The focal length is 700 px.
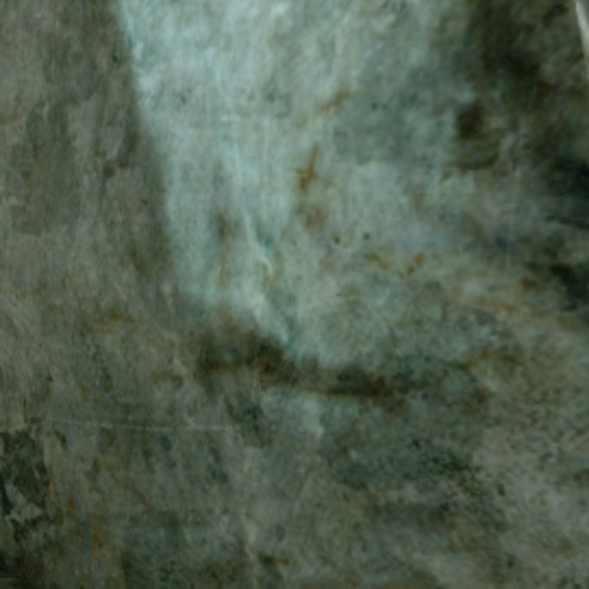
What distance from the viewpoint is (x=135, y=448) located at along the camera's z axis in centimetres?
137

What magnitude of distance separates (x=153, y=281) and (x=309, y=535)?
0.56 meters

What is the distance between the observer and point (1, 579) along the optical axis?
1.68 metres

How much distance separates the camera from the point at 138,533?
139 centimetres

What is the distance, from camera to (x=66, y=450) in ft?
5.05

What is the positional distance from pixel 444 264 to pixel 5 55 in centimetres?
125

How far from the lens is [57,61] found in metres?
1.54

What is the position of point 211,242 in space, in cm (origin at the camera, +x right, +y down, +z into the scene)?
(-15, -9, 125)

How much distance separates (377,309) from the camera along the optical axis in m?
1.08

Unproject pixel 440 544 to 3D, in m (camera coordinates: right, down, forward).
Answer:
(0.23, 0.40, 1.08)

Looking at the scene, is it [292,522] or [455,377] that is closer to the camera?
[455,377]

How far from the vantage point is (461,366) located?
1031 millimetres

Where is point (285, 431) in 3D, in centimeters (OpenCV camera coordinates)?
(-2, 24, 118)

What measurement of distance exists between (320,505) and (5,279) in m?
1.02

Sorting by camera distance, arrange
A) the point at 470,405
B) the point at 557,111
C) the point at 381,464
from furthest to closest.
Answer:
the point at 381,464
the point at 470,405
the point at 557,111

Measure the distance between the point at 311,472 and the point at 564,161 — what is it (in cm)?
61

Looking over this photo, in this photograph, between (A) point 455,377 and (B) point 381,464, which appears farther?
(B) point 381,464

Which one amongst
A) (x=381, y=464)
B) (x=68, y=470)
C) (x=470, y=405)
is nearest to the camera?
(x=470, y=405)

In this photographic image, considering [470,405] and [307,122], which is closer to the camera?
[470,405]

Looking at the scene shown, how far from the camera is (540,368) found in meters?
0.98

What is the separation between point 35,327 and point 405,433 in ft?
3.14

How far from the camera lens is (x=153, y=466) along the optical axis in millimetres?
1349

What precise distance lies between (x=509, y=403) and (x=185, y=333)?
0.58 meters
